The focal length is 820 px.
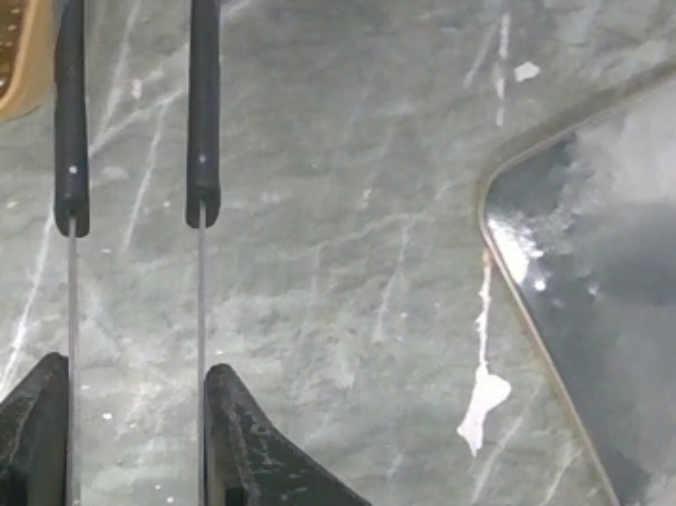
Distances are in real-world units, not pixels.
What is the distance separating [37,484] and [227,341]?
9.39 inches

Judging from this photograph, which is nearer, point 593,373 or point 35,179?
point 35,179

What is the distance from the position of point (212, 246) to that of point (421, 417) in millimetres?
110

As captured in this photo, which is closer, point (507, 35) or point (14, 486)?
point (14, 486)

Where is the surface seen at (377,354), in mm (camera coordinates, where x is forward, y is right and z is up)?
(336, 14, -41)

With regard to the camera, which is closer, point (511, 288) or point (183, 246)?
point (183, 246)

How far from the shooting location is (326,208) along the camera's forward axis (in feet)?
1.056

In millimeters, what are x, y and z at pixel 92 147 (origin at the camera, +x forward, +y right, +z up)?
(303, -93, 40)

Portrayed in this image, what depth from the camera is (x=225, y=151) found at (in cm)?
31.1

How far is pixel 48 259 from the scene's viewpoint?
1.008 feet

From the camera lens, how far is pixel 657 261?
346 mm

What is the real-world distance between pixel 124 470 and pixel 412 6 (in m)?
0.213

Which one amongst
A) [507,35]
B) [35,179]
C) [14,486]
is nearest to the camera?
[14,486]

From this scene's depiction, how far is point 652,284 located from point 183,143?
19.0cm

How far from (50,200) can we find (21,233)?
0.68 inches

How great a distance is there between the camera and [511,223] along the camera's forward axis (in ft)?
1.094

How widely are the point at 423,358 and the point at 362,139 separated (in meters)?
0.090

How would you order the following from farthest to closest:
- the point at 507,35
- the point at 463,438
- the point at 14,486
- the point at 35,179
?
the point at 463,438
the point at 507,35
the point at 35,179
the point at 14,486

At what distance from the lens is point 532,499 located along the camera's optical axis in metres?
0.358

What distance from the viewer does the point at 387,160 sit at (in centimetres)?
32.3

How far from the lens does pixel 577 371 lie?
34.9cm

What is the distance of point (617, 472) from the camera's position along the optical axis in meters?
0.360

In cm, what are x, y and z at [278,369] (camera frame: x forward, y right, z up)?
(33.0, -2.5, -4.7)
